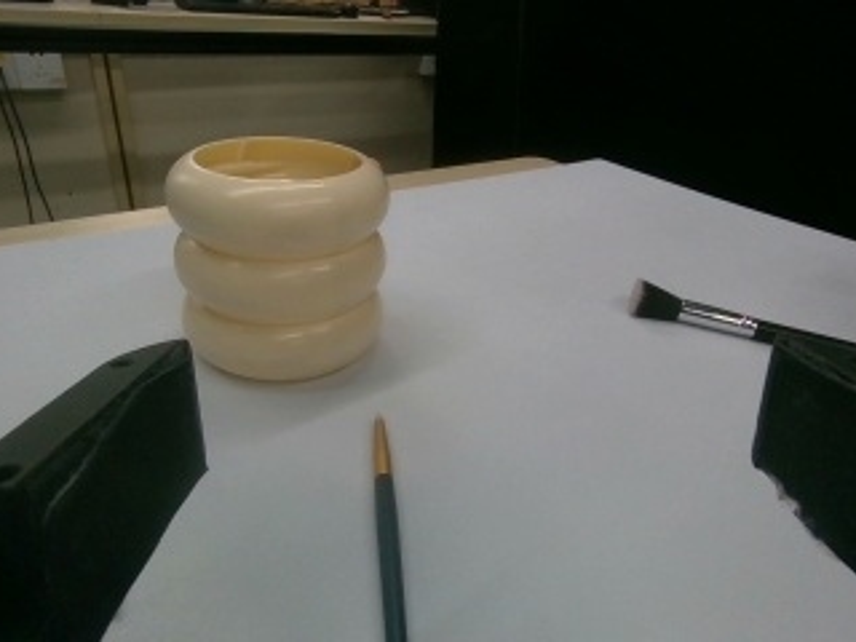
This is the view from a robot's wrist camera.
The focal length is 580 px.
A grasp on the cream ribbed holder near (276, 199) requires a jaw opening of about 96 mm.
